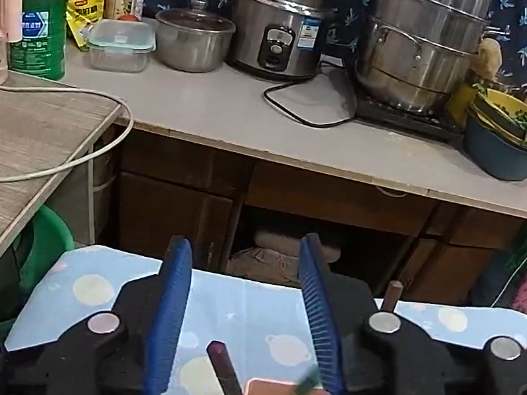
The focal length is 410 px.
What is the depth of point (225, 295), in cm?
45.0
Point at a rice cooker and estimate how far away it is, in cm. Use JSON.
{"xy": [284, 8], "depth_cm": 87.8}
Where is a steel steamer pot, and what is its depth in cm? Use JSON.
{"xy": [425, 26], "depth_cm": 76.9}
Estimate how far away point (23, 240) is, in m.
0.647
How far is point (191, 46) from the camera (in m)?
0.886
